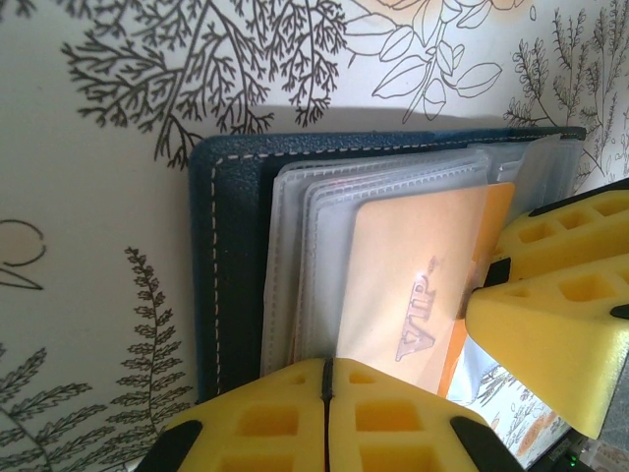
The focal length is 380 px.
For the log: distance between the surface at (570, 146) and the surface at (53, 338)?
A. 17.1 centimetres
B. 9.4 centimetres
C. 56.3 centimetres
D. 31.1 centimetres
A. 17.1 centimetres
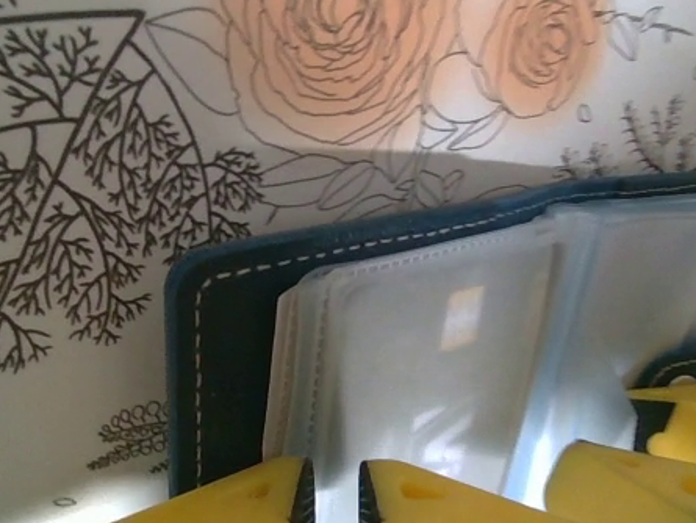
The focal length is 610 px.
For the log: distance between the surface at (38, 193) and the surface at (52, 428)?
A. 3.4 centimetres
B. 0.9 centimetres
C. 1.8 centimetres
A. 3.4 centimetres
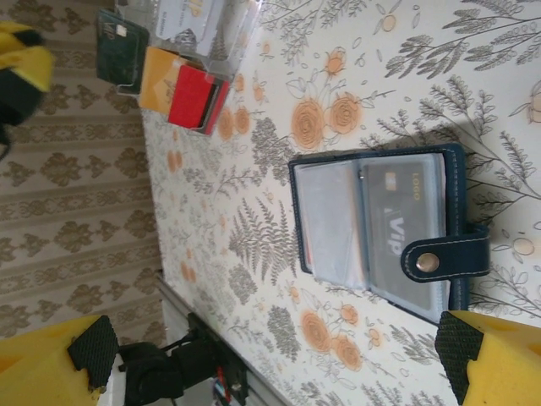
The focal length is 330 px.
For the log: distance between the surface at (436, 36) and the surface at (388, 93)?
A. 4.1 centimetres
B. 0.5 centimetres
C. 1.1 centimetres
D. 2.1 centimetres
A. 4.1 centimetres
